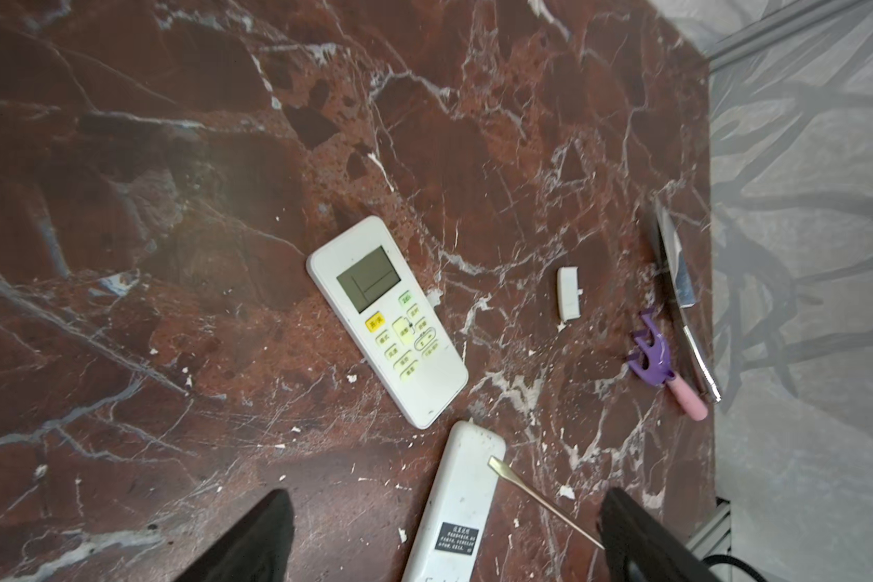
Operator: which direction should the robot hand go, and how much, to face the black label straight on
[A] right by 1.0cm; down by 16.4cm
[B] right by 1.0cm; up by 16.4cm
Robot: A
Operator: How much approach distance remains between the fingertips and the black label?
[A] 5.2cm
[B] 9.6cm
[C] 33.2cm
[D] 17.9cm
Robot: B
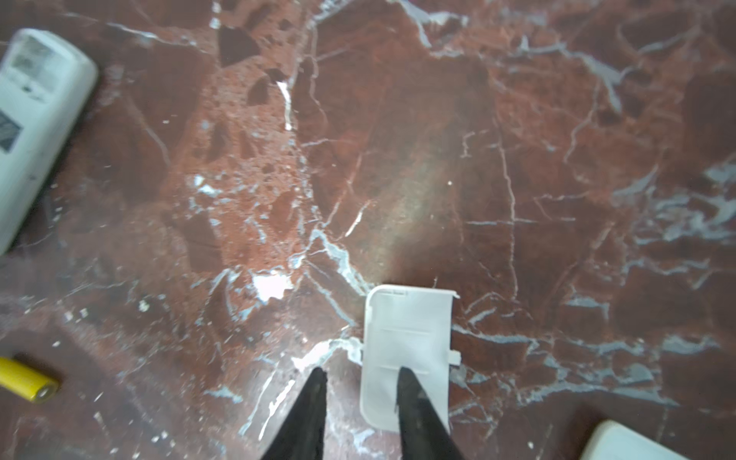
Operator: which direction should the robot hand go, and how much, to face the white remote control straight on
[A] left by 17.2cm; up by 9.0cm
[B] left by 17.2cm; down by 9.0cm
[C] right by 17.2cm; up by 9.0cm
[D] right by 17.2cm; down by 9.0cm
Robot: A
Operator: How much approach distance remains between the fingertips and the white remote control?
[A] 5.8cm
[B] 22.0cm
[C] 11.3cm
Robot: C
